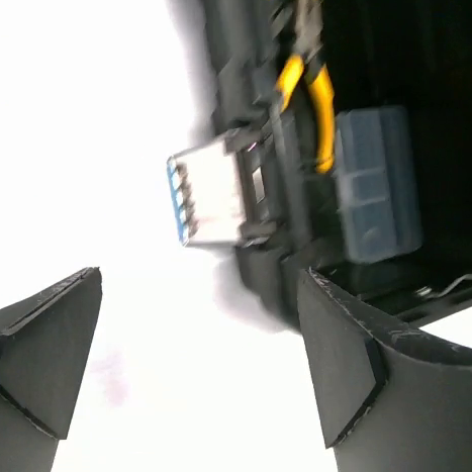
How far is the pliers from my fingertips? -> Roughly 23.0 centimeters.
